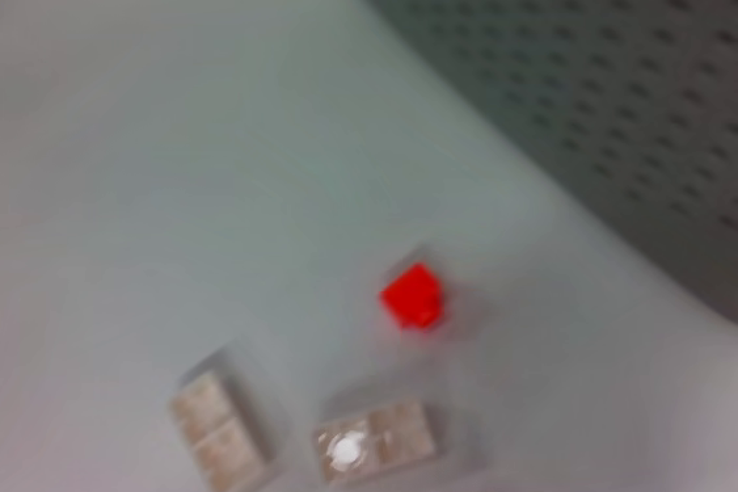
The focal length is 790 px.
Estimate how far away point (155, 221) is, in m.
0.268
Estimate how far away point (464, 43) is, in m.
0.221
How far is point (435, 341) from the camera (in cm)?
24.0
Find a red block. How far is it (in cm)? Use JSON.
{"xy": [410, 298], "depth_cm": 23.3}
